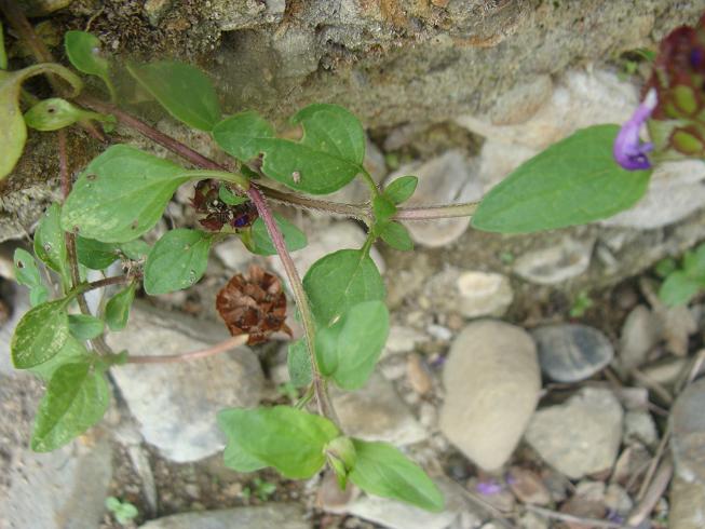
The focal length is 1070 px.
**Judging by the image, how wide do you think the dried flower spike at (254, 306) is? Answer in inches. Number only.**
0.6

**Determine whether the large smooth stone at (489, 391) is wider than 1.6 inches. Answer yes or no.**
No

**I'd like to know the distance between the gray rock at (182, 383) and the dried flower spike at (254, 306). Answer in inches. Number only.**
1.7

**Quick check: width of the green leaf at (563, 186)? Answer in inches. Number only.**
0.6

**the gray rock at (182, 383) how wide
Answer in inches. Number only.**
1.4

